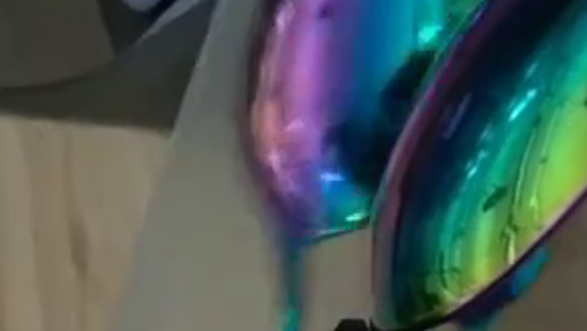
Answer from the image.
> What's the distance from my viewpoint to point column 167, row 133 in cm?
About 22.3 cm.
> How far away from the viewer does point column 269, row 240 sit in cm?
Point column 269, row 240 sits about 20.4 cm away.
> Say the depth of point column 9, row 88. (Unit: cm)
Its depth is about 17.5 cm.
> When you look at this photo, can you tell me which of the two, point column 104, row 179 or point column 315, row 293, is positioned farther away from the camera that took it?
Point column 104, row 179 is further away.
> I want to know how far point column 157, row 110 is from the camera. (Unit: cm)
Somewhere near 21.4 cm.
> Point column 104, row 179 and point column 157, row 110: distance in cm?
It's about 4.4 cm.
> does the camera sit more than 21 cm from point column 35, row 159
Yes
